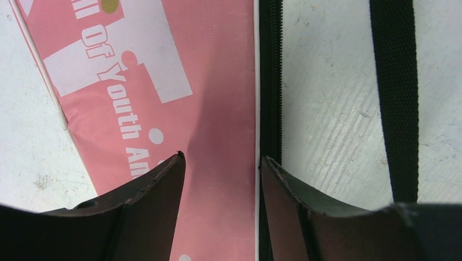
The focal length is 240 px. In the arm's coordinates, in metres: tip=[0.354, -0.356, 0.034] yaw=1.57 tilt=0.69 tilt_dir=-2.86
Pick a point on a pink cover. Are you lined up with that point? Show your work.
Pink cover: at (218, 81)
Spot straight below the gripper: (227, 152)
Offset right in the image ≈ -0.006 m
Offset up in the image ≈ 0.049 m
Image right, in the arm's axes = (cos(yaw), sin(yaw)) = (cos(1.57), sin(1.57)) = (0.001, 1.000)
Image up, in the arm's axes = (-sin(yaw), cos(yaw)) = (-1.000, 0.001)
Move = offset right × image right + offset up × image up = -0.006 × (0.001, 1.000) + 0.049 × (-1.000, 0.001) = (-0.049, -0.006) m
New position = tip + move = (0.354, -0.356) + (-0.049, -0.006) = (0.305, -0.362) m
Length of the move = √((-0.049)² + (-0.006)²) = 0.049 m
Lined up (within 0.02 m)? 0.049 ≥ 0.02, so no
